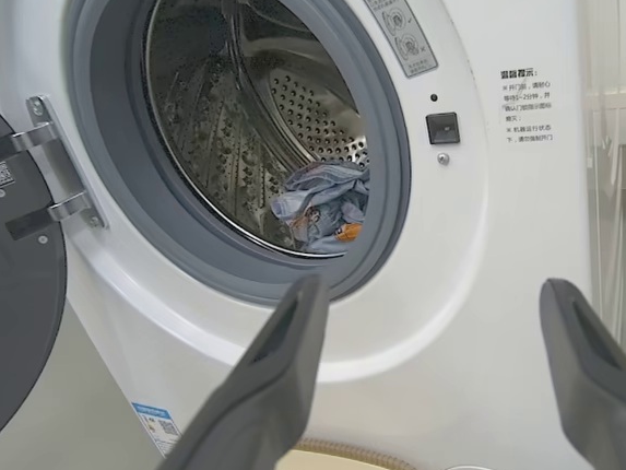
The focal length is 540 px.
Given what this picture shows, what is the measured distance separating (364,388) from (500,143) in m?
0.278

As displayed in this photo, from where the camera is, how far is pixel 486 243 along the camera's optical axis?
36.3 cm

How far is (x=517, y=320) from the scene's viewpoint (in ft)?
1.252

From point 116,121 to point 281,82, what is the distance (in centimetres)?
29.6

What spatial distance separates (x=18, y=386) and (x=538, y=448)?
1.587 feet

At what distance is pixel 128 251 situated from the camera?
59.4cm

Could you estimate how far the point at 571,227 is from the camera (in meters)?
0.325

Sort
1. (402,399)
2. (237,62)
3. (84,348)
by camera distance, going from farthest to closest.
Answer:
(84,348) → (237,62) → (402,399)

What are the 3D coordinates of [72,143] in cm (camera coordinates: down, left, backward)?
(-8.5, 21.9, -54.4)

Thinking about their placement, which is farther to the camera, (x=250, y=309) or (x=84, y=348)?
(x=84, y=348)

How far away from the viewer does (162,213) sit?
22.07 inches

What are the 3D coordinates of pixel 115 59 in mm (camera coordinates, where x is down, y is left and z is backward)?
(-154, 170, -503)

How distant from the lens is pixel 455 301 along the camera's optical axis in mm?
407

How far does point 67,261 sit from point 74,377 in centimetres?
58.0

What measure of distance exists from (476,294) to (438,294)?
4.1 centimetres

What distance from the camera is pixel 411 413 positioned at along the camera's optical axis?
0.488 meters

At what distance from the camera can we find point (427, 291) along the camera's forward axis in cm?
43.0

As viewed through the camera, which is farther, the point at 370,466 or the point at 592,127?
the point at 370,466

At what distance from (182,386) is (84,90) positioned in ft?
1.101

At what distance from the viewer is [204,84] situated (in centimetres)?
73.7

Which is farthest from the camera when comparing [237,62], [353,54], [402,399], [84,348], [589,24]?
[84,348]

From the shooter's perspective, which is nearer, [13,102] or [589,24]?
[589,24]

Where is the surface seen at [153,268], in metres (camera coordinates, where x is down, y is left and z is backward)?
(0.033, 0.158, -0.590)
